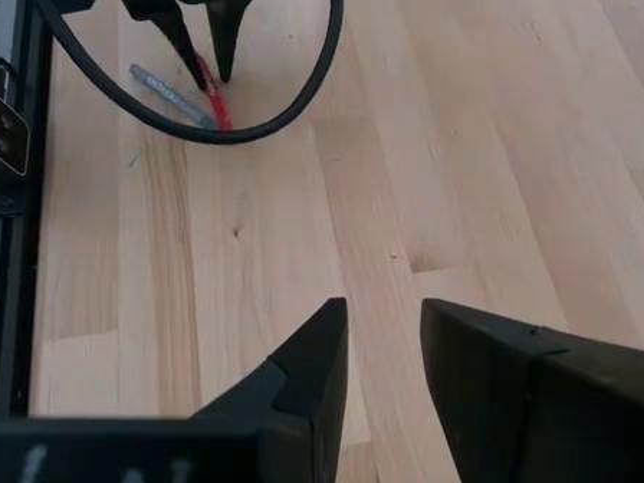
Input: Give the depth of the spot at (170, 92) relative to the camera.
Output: 35.4 cm.
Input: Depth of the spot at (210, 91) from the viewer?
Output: 35.8 cm.
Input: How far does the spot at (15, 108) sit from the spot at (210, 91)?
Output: 13.5 cm.
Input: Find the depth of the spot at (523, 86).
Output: 37.8 cm.
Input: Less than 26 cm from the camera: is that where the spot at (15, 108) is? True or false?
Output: False.
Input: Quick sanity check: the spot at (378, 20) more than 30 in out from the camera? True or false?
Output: False.
